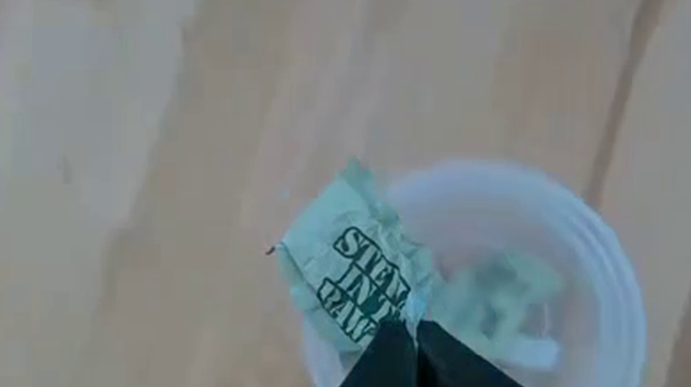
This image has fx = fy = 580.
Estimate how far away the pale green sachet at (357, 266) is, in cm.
11.7
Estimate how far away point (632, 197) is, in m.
0.230
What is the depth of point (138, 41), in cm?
26.7
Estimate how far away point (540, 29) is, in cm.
24.2
